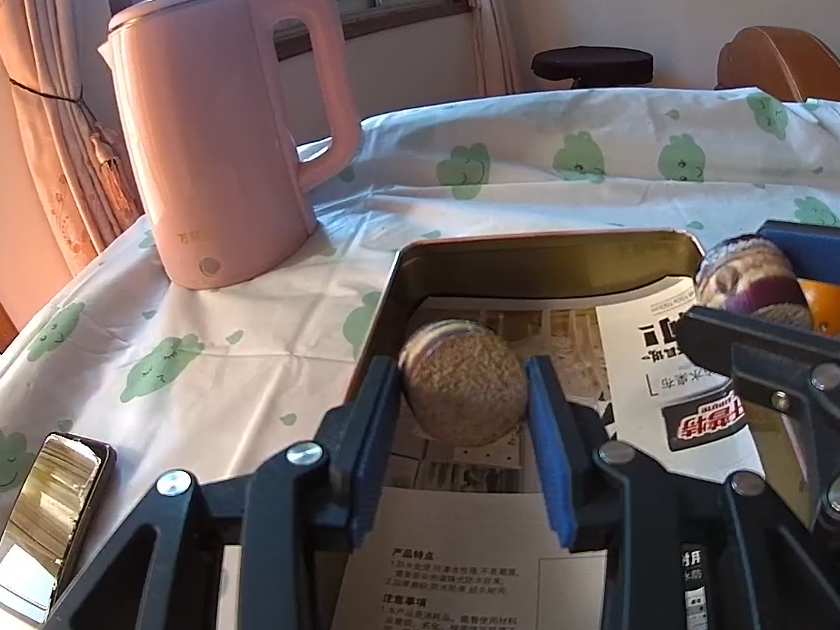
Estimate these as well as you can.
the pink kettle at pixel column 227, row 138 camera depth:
26.7 centimeters
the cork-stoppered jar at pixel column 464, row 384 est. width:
3.1 centimeters
